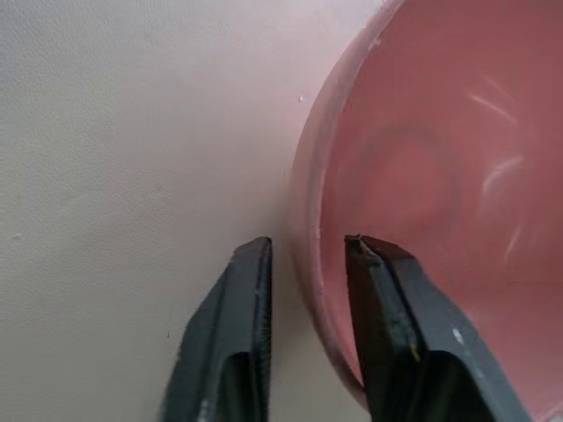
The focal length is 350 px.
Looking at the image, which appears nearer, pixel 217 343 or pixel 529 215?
pixel 217 343

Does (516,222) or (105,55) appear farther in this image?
(516,222)

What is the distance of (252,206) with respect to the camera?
122mm

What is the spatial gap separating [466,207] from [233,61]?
105 millimetres

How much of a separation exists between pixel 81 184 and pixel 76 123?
0.056 ft

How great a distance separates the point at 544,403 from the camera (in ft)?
0.33

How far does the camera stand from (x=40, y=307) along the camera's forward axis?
0.09m

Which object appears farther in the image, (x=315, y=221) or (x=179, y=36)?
(x=179, y=36)

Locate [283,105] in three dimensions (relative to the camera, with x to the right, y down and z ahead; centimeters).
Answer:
(0.3, -4.0, 13.1)

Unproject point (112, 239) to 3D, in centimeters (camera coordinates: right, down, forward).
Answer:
(-4.7, 0.8, 10.0)

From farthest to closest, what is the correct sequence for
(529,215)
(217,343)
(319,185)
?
1. (529,215)
2. (319,185)
3. (217,343)

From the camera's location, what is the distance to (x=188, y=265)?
110mm

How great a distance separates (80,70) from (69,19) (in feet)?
0.05

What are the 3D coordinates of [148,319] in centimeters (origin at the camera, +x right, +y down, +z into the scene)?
(-3.8, 3.3, 10.3)

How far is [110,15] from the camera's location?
10.2 cm

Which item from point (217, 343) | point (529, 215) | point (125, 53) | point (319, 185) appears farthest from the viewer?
point (529, 215)

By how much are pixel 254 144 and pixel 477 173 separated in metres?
0.09

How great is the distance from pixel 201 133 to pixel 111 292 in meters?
0.06

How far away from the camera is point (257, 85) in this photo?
0.13 m

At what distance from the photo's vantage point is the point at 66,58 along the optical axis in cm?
9.6

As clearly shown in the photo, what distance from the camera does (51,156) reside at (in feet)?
0.30

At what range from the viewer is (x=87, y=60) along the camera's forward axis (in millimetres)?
98
